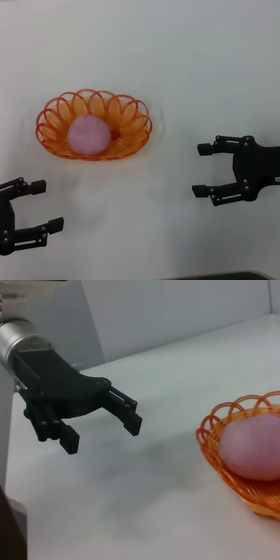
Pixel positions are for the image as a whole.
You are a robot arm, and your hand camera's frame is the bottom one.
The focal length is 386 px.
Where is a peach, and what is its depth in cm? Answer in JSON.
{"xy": [257, 447], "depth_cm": 30.4}
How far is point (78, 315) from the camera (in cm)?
96.9
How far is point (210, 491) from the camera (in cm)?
34.3
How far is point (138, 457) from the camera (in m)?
0.43
